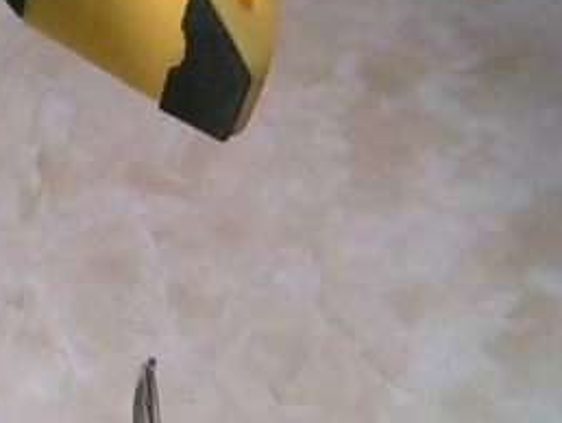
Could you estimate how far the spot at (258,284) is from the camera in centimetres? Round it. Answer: 42 cm
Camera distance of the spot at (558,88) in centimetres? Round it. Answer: 47 cm
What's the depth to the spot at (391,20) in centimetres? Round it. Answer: 52 cm
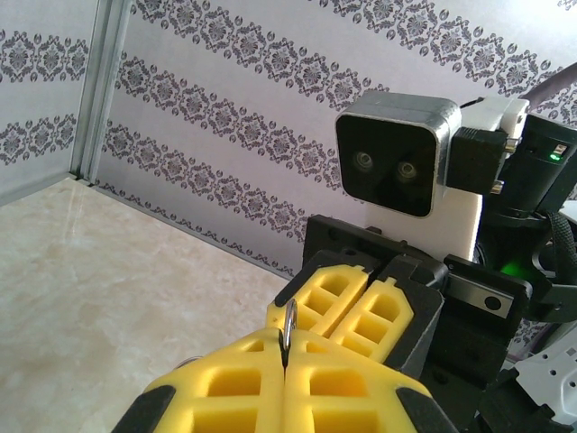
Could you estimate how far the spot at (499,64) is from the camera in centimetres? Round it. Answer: 56 cm
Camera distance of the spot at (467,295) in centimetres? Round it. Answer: 15 cm
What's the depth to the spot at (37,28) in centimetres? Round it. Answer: 50 cm
